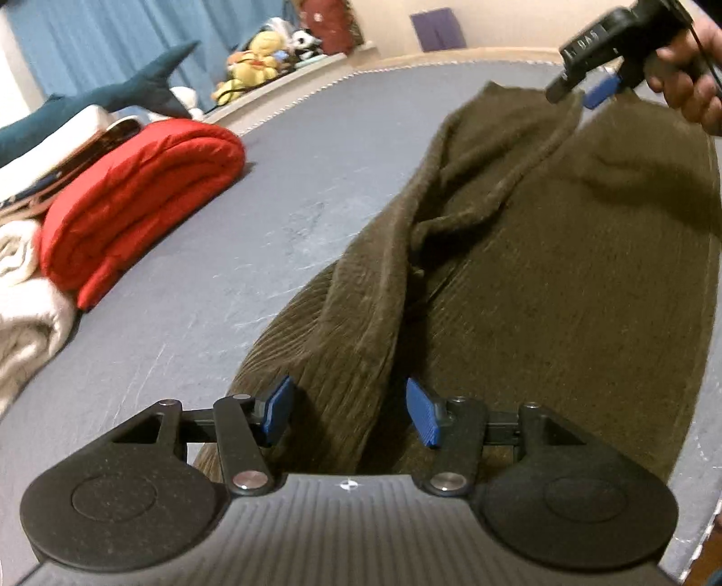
The point at column 596, row 125 and the point at column 317, row 60: how much farther off is the second one? Roughly is fine. Use a full sentence.
The distance from the camera to the point at column 317, row 60 exceeds that to the point at column 596, row 125 by 87 cm.
Tell me the distance between the point at column 317, row 60 and the point at column 117, row 60. Roughly is fine. Reply in plain English.
Straight-line distance, the point at column 317, row 60 to the point at column 117, row 60: 115 cm.
How far from the camera would you say the point at column 602, row 97 is? Roughly is fine. Use a full sentence.
Looking through the camera, the point at column 602, row 97 is about 24 cm away.
does the point at column 616, row 171 sit further than 20 cm away from the lens
yes
The point at column 266, row 240 and the point at column 365, row 81: distance? Roughly is fine. Use a full sentence.
The 3D distance between the point at column 266, row 240 and the point at column 365, row 81 comes to 105 cm.
What's the camera depth reading for the point at column 266, row 240? Roughly is fine. Use a full sentence.
The point at column 266, row 240 sits 49 cm from the camera.
